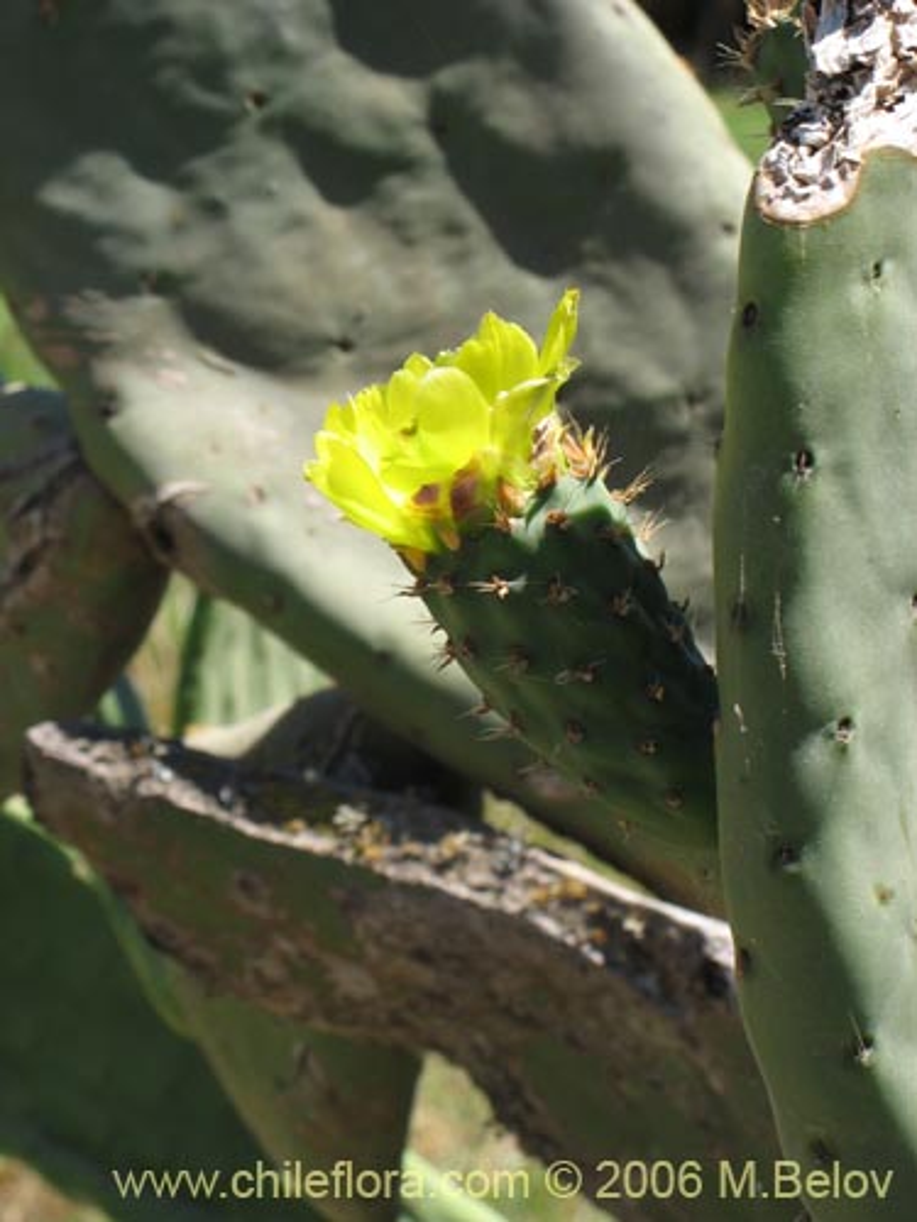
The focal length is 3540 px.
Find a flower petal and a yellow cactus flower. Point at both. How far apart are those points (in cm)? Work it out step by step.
Flower petal: pixel (495, 355), depth ≈ 68.7 cm
Yellow cactus flower: pixel (446, 433), depth ≈ 68.2 cm
Offset in the image plane ≈ 1.8 cm
Depth offset = 68.7 - 68.2 = 0.5 cm
Total distance = sqrt(offset in the image plane^2 + depth offset^2) = sqrt(1.8^2 + 0.5^2) = 1.9 cm
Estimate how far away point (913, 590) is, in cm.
64.1
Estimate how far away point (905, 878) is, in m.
0.64
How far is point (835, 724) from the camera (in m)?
0.64
